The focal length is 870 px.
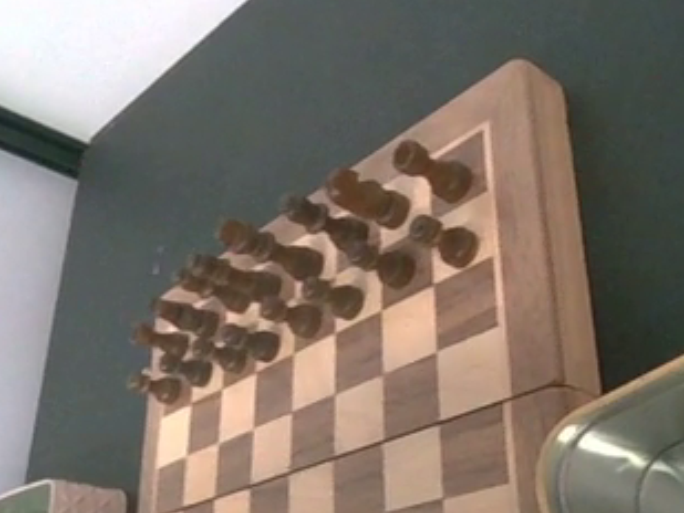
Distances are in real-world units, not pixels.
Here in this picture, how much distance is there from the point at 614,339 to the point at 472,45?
18.0cm

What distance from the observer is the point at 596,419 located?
0.237 m

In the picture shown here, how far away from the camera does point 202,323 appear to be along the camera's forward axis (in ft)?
1.545

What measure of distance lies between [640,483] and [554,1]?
0.219 m

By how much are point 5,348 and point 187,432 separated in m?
0.401

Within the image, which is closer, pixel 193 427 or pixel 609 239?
pixel 609 239

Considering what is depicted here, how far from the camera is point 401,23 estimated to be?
18.87 inches

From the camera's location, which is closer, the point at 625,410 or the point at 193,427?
the point at 625,410

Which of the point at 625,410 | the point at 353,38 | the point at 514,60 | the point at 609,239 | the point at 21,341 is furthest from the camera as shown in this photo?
the point at 21,341

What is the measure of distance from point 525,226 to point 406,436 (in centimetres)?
9.2

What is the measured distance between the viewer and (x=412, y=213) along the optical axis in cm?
37.6

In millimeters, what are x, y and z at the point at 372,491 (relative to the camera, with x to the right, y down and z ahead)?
(12, 93, 335)

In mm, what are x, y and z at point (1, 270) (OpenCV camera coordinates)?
(-319, 15, 817)

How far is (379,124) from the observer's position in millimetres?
463

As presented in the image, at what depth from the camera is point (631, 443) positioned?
25.8 cm

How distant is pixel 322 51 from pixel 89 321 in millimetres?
301

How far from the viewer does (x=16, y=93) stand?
2.717 feet

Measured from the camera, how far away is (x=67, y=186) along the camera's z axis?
0.889 meters

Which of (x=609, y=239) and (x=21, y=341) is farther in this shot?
(x=21, y=341)

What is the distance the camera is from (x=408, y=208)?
1.241ft

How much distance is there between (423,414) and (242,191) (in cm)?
27.0

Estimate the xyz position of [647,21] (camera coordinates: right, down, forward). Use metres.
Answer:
(0.118, -0.090, 0.345)

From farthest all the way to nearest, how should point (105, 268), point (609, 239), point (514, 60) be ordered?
point (105, 268), point (514, 60), point (609, 239)
